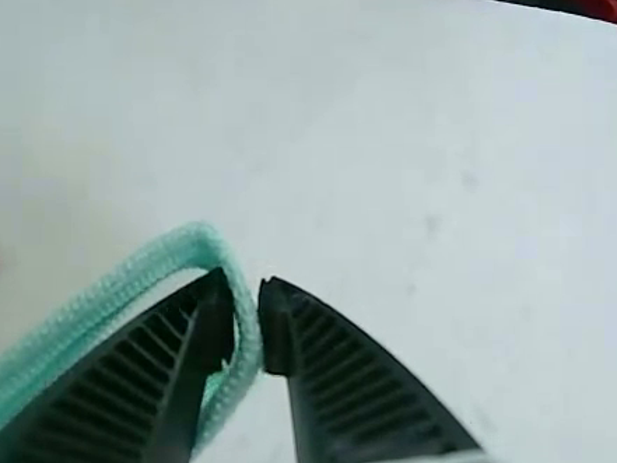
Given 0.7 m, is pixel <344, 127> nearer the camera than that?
yes

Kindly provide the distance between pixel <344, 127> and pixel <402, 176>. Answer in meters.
0.041 m

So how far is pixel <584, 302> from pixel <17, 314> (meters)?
0.285 m

